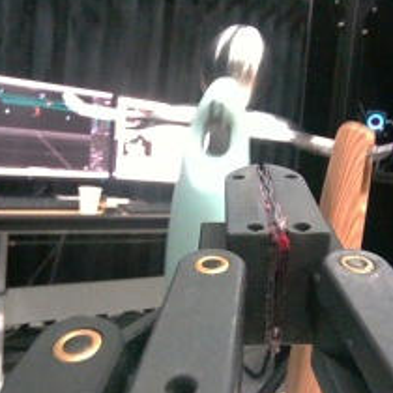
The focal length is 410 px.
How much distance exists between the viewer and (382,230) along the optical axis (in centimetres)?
143.9

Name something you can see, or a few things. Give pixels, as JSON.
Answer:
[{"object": "wooden handle", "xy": [345, 176]}, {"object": "teal handle", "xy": [208, 171]}]

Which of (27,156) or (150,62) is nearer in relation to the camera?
(27,156)

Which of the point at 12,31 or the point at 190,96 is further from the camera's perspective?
the point at 190,96

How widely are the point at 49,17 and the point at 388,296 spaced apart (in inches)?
80.13

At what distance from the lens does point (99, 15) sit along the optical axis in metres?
1.91

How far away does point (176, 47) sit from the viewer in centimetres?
211.3

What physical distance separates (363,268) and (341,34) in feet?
5.41

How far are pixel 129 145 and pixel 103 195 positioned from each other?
0.24 meters

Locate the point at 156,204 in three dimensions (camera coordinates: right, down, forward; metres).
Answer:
(-0.164, 0.034, 1.703)

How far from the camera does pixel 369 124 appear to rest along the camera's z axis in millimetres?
1462

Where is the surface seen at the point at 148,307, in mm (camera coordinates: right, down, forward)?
(-210, 496, 1844)

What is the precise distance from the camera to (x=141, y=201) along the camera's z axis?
5.785 feet

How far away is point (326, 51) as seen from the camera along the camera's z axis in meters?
1.52

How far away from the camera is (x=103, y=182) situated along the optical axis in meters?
1.68

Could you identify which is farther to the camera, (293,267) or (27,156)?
(27,156)

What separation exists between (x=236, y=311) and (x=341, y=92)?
159.6cm

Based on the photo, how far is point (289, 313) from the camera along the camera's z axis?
0.09 meters
